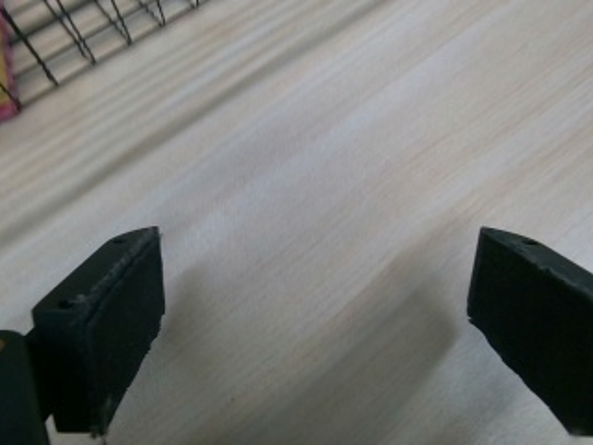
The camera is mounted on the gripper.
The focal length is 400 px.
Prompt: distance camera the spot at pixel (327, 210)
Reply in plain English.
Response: Somewhere near 0.121 m.

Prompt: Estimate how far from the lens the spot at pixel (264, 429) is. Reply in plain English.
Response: The camera is 0.103 m from the spot at pixel (264, 429).

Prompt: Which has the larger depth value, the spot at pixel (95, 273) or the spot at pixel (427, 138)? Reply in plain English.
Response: The spot at pixel (427, 138), by depth.

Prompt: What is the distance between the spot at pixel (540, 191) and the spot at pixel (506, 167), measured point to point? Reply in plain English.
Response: Roughly 0.012 m.

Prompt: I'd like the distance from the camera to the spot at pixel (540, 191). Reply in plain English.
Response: Approximately 0.125 m.

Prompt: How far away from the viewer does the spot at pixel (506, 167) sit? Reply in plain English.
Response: Its depth is about 0.127 m.

